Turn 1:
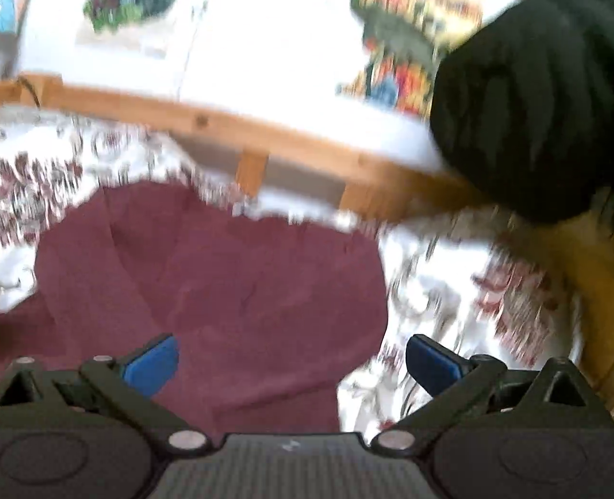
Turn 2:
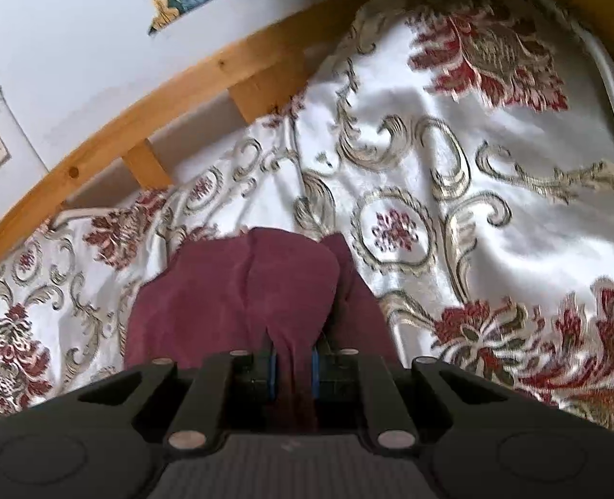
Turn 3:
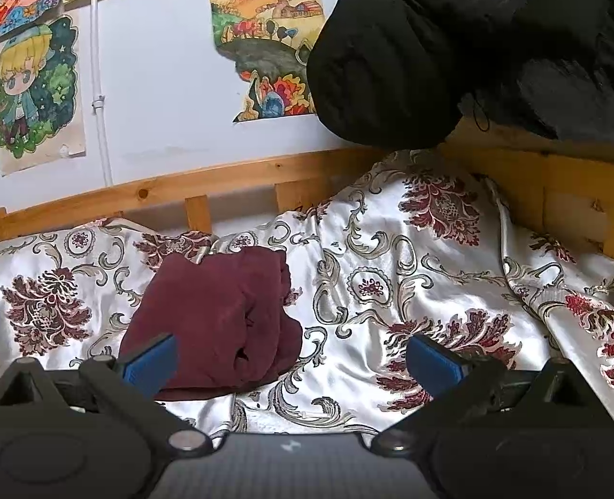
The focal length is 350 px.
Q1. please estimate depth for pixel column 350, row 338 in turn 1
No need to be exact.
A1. 356 millimetres.

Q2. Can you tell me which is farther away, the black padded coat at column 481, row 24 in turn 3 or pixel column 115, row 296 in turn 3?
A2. Pixel column 115, row 296 in turn 3.

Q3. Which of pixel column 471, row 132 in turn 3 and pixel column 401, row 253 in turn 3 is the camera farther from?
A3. Pixel column 471, row 132 in turn 3.

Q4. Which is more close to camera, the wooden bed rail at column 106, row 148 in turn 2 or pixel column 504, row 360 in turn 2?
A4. Pixel column 504, row 360 in turn 2.

